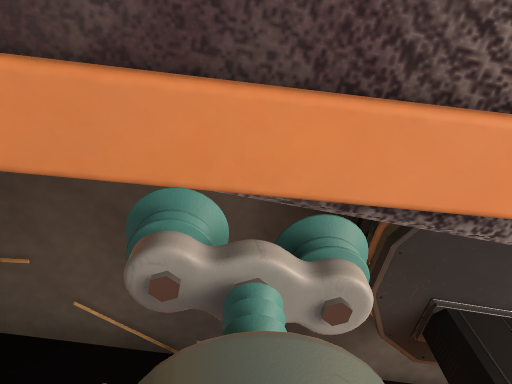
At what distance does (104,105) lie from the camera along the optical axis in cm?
19.4

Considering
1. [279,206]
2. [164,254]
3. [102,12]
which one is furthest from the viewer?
[279,206]

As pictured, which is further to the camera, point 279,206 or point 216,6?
point 279,206

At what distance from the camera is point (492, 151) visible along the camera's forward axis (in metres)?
0.213

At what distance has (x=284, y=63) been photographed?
204 mm

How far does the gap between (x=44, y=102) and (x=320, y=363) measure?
0.185m

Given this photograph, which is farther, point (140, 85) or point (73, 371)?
point (73, 371)

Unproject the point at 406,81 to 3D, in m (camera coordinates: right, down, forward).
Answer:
(0.079, -0.058, 0.210)

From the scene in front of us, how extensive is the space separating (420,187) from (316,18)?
10.6 cm

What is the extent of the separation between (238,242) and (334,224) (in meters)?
0.034

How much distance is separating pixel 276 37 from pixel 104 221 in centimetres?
104.7

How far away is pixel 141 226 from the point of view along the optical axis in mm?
112

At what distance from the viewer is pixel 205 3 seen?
190mm

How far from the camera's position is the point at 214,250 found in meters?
0.110

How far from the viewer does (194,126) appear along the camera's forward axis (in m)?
0.200

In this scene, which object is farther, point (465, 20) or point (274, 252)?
point (465, 20)

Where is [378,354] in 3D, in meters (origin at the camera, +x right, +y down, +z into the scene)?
(0.435, 0.578, 1.425)

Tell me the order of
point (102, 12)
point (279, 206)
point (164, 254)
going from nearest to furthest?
point (164, 254), point (102, 12), point (279, 206)

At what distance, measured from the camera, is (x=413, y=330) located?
102.2 centimetres

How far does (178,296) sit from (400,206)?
0.517 ft

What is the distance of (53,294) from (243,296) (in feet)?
4.380

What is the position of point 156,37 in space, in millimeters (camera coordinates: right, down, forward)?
(-49, -75, 196)

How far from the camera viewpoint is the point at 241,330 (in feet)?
0.305
